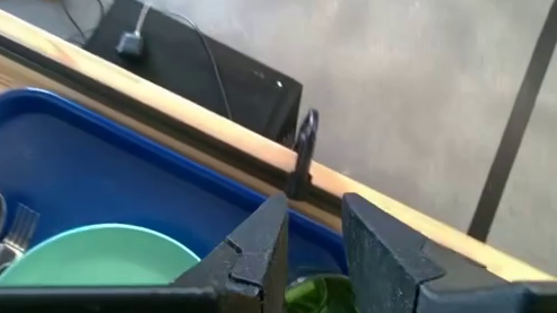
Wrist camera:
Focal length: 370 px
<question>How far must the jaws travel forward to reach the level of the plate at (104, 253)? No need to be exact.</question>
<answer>Roughly 21 centimeters.</answer>
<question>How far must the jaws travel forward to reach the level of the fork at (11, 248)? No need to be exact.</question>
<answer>Roughly 21 centimeters.</answer>
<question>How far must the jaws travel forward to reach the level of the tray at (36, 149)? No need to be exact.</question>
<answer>Roughly 27 centimeters.</answer>
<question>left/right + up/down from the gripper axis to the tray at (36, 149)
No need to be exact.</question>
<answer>Left: 28 centimeters; down: 9 centimeters.</answer>
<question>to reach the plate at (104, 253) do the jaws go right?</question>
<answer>No.</answer>
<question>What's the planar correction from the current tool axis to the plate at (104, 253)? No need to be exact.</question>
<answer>Left: 19 centimeters; down: 18 centimeters.</answer>
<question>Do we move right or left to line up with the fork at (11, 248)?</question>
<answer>Left.</answer>
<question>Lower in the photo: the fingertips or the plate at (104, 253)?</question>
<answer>The plate at (104, 253).</answer>
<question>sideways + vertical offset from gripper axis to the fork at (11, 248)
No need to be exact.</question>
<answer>Left: 29 centimeters; down: 17 centimeters.</answer>
